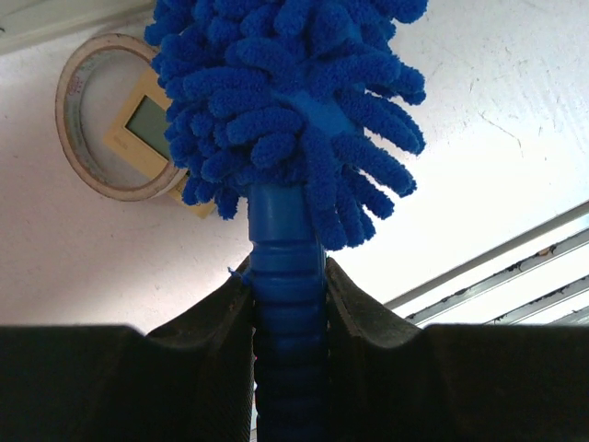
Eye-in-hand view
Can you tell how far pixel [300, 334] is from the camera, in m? 0.113 meters
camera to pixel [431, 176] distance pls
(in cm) 21.9 centimeters
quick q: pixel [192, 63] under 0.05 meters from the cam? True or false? false
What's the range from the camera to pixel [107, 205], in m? 0.237 meters
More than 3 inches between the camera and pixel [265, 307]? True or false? true
